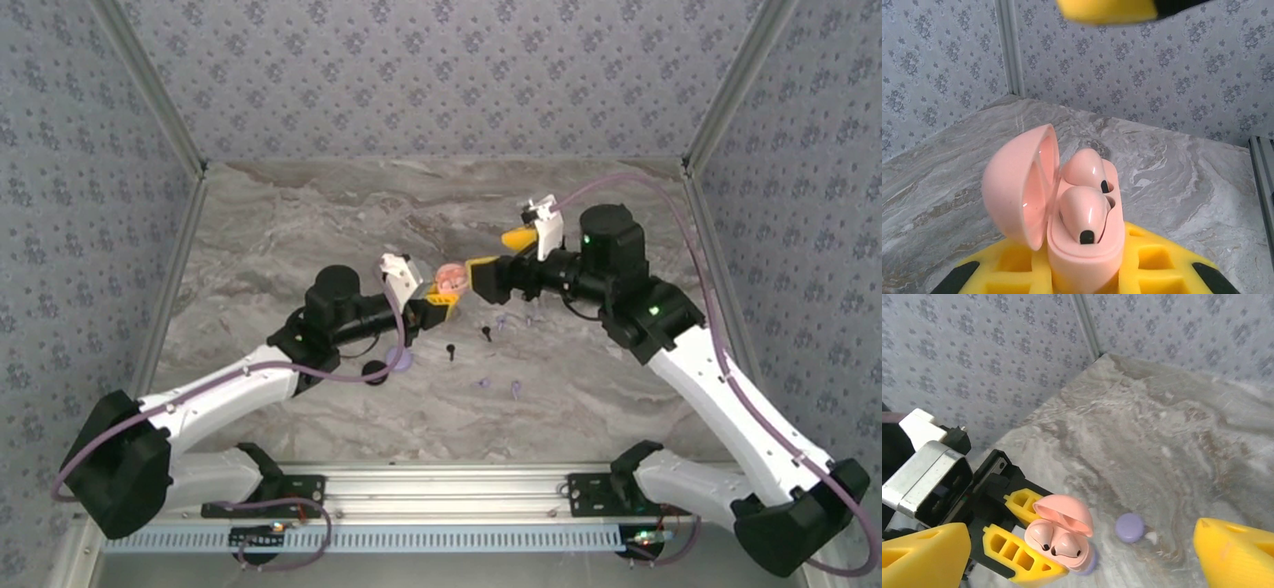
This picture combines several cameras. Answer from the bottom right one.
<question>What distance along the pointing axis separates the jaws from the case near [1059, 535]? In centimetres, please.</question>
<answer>4.9 cm</answer>
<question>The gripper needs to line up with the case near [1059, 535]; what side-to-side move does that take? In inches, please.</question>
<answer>left by 0.5 in</answer>
